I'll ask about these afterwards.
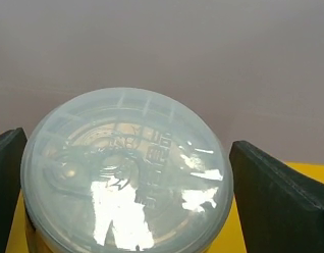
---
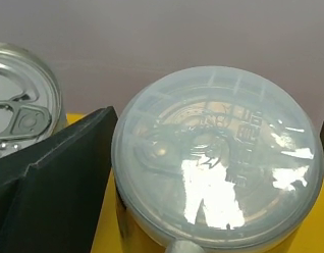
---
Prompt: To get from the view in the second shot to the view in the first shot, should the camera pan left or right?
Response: Right

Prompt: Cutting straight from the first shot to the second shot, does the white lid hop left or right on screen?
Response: Right

